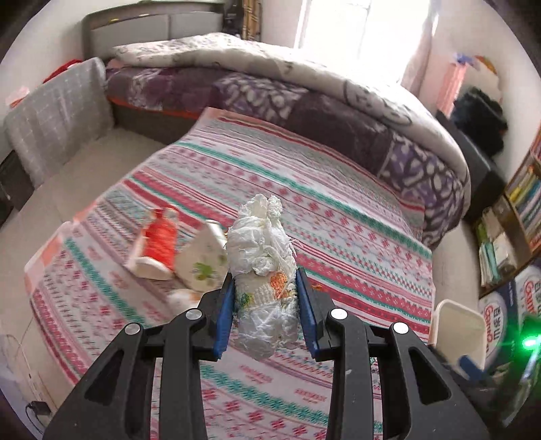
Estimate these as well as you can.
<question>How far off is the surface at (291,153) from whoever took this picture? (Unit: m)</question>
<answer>roughly 0.428 meters</answer>
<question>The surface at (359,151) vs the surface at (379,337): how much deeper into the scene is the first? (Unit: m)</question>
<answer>roughly 0.382 meters</answer>
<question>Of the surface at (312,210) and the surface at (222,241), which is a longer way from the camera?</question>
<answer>the surface at (312,210)</answer>
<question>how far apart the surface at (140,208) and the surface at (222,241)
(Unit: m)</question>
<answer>roughly 0.186 meters</answer>
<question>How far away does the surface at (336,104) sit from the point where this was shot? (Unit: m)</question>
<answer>roughly 0.464 meters</answer>
